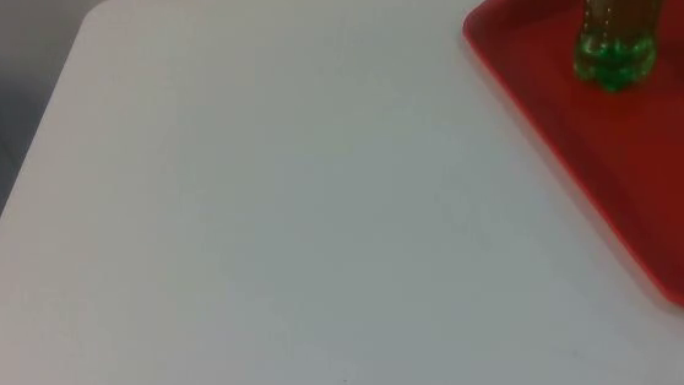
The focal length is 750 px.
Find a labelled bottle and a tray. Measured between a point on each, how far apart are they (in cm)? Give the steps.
Labelled bottle: pixel (618, 22), depth ≈ 55.6 cm
Tray: pixel (642, 183), depth ≈ 53.2 cm
Offset in the image plane ≈ 12.0 cm
Depth offset = 55.6 − 53.2 = 2.4 cm
Distance = √(offset in the image plane² + depth offset²) = √(12.0² + 2.4²) = 12.2 cm
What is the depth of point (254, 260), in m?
0.517
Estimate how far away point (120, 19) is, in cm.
72.6
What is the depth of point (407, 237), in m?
0.518
